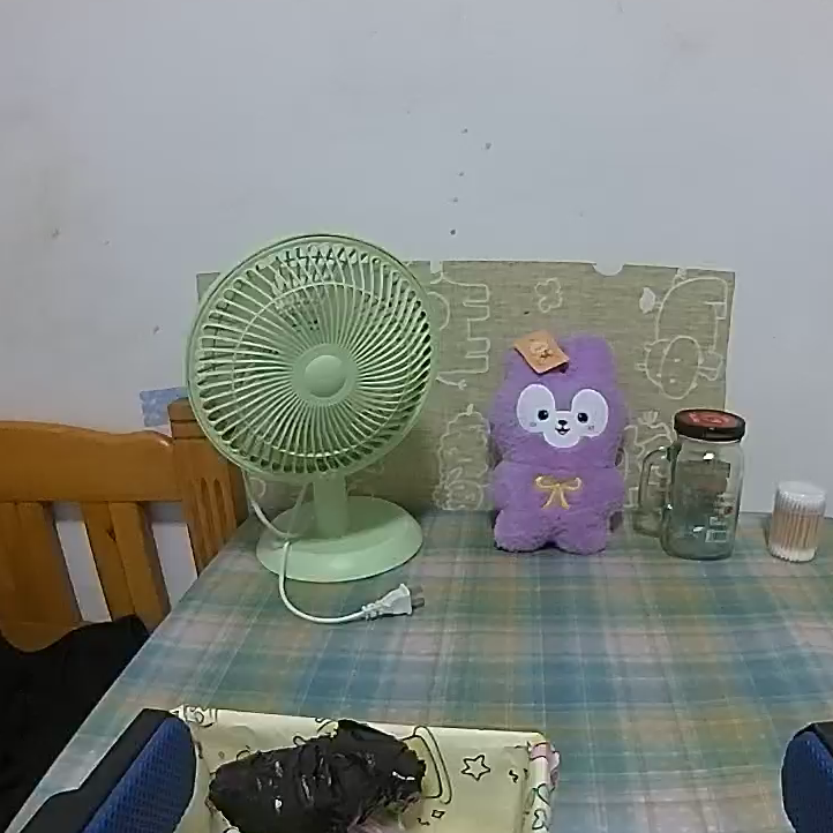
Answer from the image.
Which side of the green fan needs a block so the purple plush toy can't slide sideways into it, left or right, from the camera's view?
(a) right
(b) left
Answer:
(a) right
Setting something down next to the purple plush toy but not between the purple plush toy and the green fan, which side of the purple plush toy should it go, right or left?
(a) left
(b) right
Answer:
(b) right
